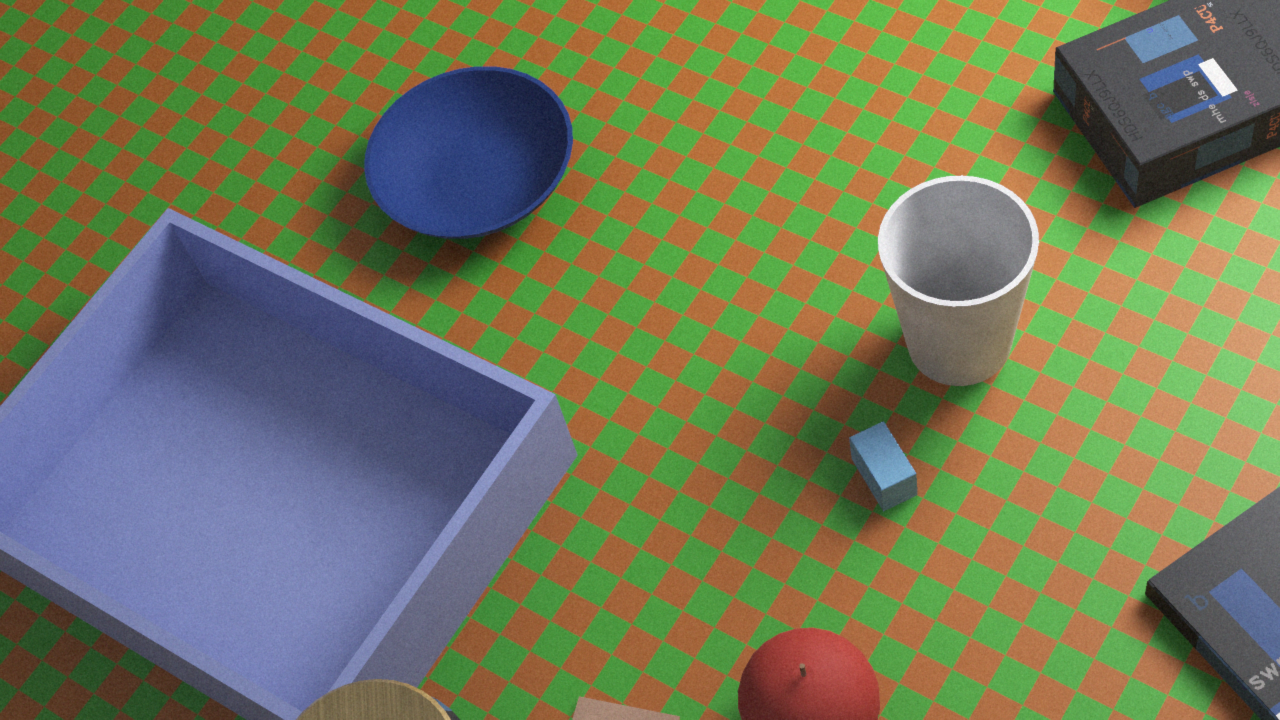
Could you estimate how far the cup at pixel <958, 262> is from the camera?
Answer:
around 1011 millimeters
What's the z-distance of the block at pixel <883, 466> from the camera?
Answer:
around 966 millimeters
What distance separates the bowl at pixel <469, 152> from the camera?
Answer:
around 1138 millimeters
